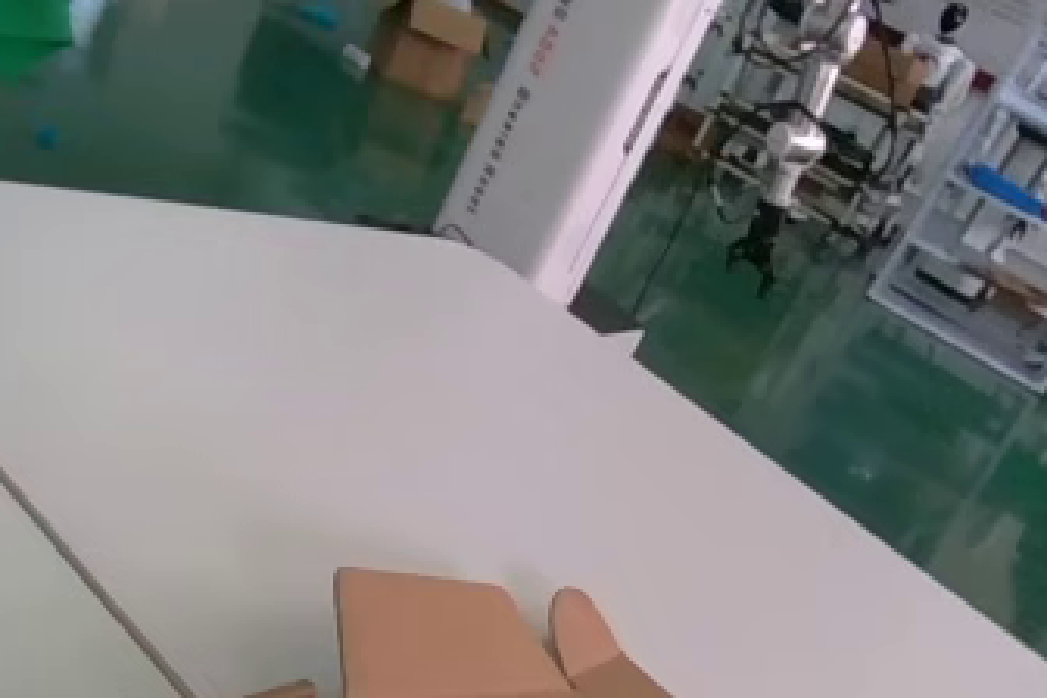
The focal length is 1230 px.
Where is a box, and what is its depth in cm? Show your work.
Location: (431, 45)
Endpoints: (382, 23), (474, 62)
Size in pixels = √((474 − 382)² + (62 − 23)²) = 100 px
True size ≈ 48.2 cm
Distance from the camera = focal length × true size / size in pixels = 1230 × 48.2 / 100 = 592.9 cm
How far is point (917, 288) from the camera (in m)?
6.01
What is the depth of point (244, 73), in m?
4.92
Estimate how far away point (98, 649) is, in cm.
41.4
